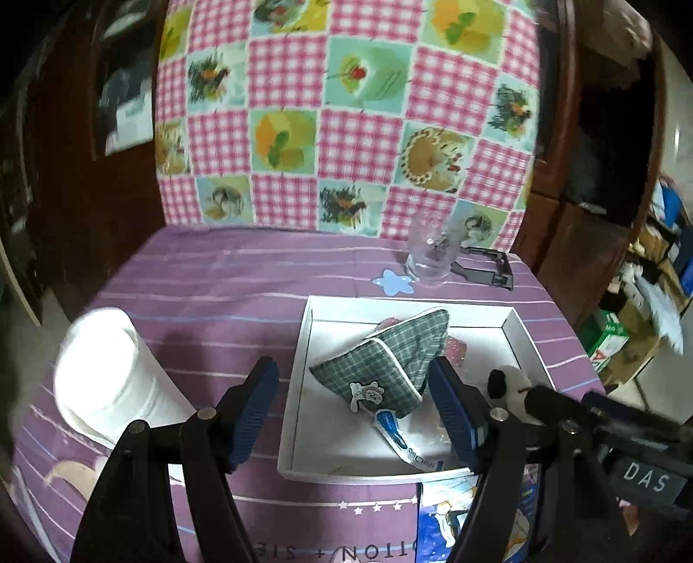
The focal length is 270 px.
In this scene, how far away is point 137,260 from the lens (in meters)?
0.412

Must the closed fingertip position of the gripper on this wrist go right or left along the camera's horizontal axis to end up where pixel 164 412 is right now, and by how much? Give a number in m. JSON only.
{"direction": "left", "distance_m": 0.114}

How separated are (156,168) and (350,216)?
0.436 meters

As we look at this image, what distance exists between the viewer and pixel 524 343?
27.4 centimetres

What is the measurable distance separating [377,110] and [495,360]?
37.7 cm

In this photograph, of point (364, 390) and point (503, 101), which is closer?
point (364, 390)

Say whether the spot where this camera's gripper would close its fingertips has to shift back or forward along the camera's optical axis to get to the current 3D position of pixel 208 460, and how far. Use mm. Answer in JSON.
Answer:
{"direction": "back", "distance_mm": 79}

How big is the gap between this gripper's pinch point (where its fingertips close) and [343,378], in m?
0.101

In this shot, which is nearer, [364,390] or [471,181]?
[364,390]

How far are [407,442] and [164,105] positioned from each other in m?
0.622

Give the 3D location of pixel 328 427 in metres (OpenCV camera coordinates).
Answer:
(-0.022, 0.124, 0.217)

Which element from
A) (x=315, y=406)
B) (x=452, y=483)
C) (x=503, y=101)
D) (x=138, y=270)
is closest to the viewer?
(x=452, y=483)

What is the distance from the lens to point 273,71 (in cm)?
28.4

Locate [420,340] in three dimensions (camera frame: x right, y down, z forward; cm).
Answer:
(5.4, 4.0, 20.5)

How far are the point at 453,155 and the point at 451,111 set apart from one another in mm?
77

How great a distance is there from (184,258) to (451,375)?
0.487 metres

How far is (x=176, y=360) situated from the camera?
0.841ft

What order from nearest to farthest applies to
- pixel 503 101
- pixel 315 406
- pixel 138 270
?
1. pixel 315 406
2. pixel 503 101
3. pixel 138 270

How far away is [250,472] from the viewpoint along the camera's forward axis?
0.575 feet

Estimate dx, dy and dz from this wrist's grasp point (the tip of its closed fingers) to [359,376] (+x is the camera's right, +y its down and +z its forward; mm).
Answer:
(6, 38, 87)

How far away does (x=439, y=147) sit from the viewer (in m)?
0.358

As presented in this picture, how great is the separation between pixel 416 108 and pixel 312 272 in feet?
0.974

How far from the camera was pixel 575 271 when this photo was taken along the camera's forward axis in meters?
0.525

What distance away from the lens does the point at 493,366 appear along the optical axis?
276 millimetres

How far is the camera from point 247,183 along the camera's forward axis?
1.414ft

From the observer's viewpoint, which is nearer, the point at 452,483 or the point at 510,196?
the point at 452,483

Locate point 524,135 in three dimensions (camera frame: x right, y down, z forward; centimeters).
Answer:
(28.5, -25.8, 31.6)
